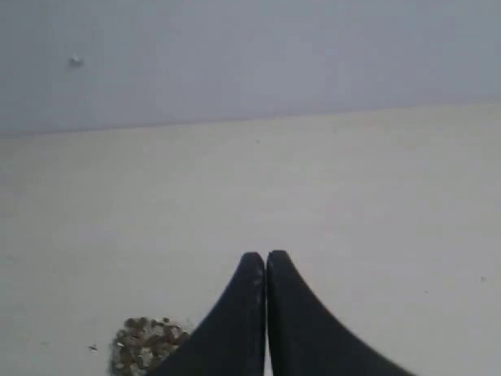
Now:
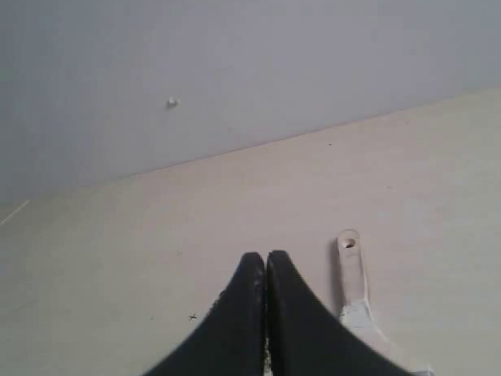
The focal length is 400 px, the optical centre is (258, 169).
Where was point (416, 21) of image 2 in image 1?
[362, 30]
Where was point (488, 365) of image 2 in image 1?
out of view
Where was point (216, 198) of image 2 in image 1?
[126, 191]
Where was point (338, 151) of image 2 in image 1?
[265, 154]
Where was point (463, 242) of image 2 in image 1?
[376, 293]
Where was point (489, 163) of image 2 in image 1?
[408, 201]
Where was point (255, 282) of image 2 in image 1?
on the gripper
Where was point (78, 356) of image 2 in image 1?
out of view
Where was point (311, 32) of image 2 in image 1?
[250, 19]
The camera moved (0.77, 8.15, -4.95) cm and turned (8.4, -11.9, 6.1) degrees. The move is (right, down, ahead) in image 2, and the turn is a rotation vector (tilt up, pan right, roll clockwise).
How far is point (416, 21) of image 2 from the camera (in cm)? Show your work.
Same point in image 1: (362, 30)
Lens distortion: small
Corrected for the turn = (362, 30) rotated by (-8.4, 11.9, -6.1) degrees = (437, 70)
Parallax in y = 70 - 21 = 49 px
Pixels from centre = 70 - 169 = -99 px
Depth = (focal length · move down - pixels from centre · move ahead) / parallax = (400 · 8.15 - (-99) · (-4.95)) / 49 = (3260 - 490.05) / 49 = 2769.95 / 49 = 56.5 cm
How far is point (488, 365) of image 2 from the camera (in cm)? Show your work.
Same point in image 1: out of view, so can't triangulate
Depth ≈ 27.5 cm
